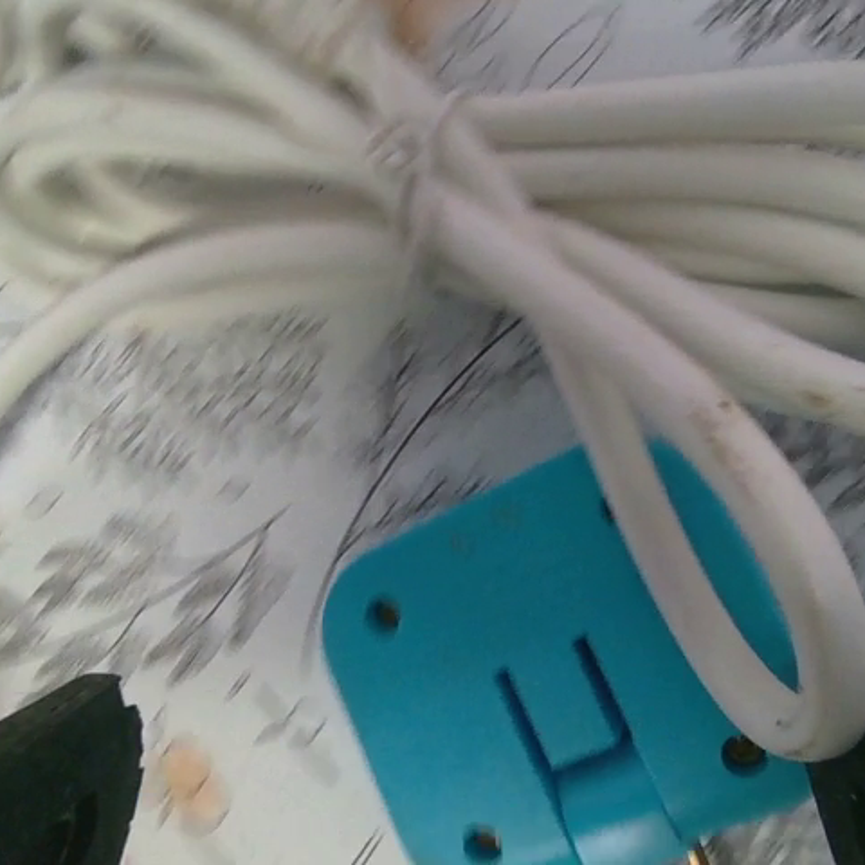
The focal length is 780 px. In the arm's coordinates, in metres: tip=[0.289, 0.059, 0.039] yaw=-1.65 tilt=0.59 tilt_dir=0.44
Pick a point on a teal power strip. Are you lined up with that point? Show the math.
Teal power strip: at (559, 755)
Going straight down, the gripper lands at: (511, 693)
Offset right in the picture ≈ 0.007 m
Offset up in the picture ≈ -0.008 m
Picture right, in the arm's axes = (cos(yaw), sin(yaw)) = (cos(-1.65), sin(-1.65)) = (-0.079, -0.997)
Picture up, in the arm's axes = (-sin(yaw), cos(yaw)) = (0.997, -0.079)
Move = offset right * picture right + offset up * picture up = 0.007 * (-0.079, -0.997) + (-0.008) * (0.997, -0.079) = (-0.009, -0.006) m
Goal = tip + move = (0.289, 0.059) + (-0.009, -0.006) = (0.280, 0.053) m
Length of the move = sqrt((-0.009)^2 + (-0.006)^2) = 0.011 m
Lined up (within 0.02 m)? 0.011 < 0.02, so yes
